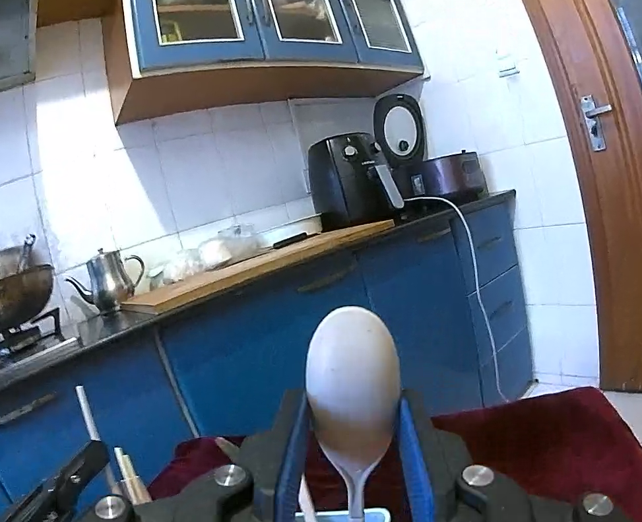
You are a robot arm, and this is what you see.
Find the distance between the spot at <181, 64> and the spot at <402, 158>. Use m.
0.880 m
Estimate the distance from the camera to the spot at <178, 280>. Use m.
0.968 m
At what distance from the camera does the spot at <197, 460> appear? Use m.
0.494 m
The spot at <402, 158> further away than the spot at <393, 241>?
yep
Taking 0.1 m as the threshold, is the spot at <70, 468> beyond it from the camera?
yep
